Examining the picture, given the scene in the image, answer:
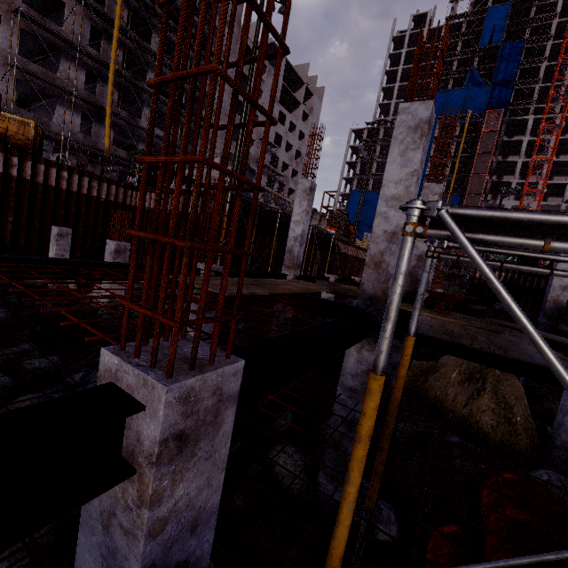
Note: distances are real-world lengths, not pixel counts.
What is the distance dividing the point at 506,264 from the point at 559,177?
76.2 m

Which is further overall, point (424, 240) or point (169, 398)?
point (424, 240)

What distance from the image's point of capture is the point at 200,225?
6.48ft

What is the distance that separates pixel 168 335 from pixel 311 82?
2958 inches

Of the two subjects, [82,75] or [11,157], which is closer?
[11,157]

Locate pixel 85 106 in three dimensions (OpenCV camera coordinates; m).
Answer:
(-19.63, -17.61, 28.11)

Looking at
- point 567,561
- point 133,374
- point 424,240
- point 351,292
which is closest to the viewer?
point 133,374

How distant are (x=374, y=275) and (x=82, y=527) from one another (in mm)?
5318

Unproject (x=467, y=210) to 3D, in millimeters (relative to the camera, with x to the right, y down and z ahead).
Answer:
(956, -382, 1481)

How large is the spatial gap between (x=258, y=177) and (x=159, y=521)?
199cm

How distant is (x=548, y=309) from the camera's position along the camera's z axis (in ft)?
38.9

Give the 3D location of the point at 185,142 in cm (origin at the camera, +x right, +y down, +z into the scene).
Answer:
(-49, -70, 141)

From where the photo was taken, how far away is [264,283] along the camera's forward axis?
23.7ft

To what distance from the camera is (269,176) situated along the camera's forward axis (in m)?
57.3

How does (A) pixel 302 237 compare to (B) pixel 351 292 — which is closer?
(B) pixel 351 292

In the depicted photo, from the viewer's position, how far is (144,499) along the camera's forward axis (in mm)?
1447

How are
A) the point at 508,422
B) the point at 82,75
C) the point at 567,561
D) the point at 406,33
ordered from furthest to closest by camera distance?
1. the point at 406,33
2. the point at 82,75
3. the point at 508,422
4. the point at 567,561

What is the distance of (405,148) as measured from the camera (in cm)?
547

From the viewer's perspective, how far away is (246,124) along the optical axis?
1802mm

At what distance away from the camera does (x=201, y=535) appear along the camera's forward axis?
6.21 ft

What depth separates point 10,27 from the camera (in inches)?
900

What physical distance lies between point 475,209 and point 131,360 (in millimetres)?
2005

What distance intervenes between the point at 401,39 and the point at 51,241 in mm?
92440
